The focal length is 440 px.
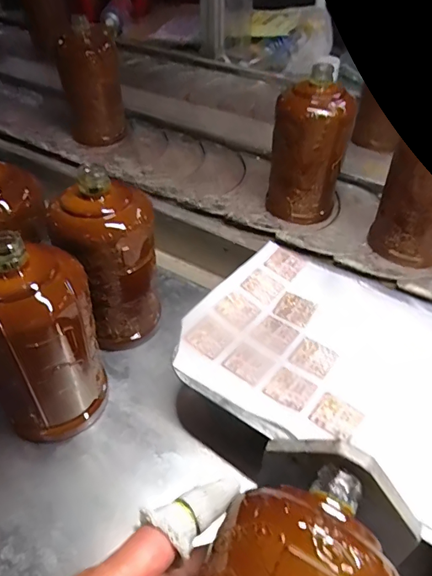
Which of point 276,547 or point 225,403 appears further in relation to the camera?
point 225,403

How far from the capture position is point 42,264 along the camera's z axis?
0.304 meters

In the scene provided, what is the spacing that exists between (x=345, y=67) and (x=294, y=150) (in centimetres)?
66.3

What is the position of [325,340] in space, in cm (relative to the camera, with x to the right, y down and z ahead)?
(10.1, 4.9, 40.1)

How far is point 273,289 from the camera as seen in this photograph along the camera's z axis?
17.56 inches

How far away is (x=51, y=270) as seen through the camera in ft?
0.994

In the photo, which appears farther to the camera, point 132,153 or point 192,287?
point 132,153

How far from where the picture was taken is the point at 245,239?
1.727 feet

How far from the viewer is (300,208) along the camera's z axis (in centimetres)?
56.4

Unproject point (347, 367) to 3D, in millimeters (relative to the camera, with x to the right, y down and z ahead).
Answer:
(113, 69, 377)

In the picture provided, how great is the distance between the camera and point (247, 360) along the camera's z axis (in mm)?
381

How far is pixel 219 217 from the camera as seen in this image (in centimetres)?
57.5

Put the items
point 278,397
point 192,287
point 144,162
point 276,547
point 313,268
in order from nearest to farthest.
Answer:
point 276,547
point 278,397
point 313,268
point 192,287
point 144,162

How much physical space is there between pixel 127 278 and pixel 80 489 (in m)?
0.176

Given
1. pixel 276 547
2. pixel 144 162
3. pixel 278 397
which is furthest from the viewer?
pixel 144 162

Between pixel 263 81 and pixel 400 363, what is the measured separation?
2.497 ft

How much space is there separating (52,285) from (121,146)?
516mm

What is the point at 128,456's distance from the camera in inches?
14.40

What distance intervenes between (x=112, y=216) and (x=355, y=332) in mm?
241

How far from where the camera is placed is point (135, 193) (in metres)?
0.386

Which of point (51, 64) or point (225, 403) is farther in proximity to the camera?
point (51, 64)

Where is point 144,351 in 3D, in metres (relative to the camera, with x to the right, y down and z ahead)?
(-0.073, 0.066, 0.447)

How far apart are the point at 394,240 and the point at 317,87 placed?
0.197 metres
